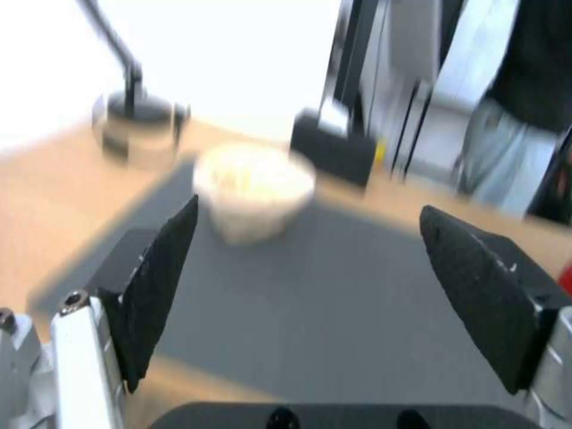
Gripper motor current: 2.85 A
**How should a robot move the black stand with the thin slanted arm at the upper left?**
Hold it low by its heavy-looking base and keep it upright, rather than pulling on the thin arm.

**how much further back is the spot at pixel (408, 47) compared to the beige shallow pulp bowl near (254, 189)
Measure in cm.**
129.0 centimetres

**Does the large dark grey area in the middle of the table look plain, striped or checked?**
Plain, no visible pattern

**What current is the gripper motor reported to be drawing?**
2.85 A

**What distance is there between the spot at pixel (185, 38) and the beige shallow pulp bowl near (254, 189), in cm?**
51.7 centimetres

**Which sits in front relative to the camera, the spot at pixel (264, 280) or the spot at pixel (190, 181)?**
the spot at pixel (264, 280)

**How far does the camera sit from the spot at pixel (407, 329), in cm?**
39.1 centimetres

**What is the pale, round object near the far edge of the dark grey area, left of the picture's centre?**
It is a cream-coloured bowl.

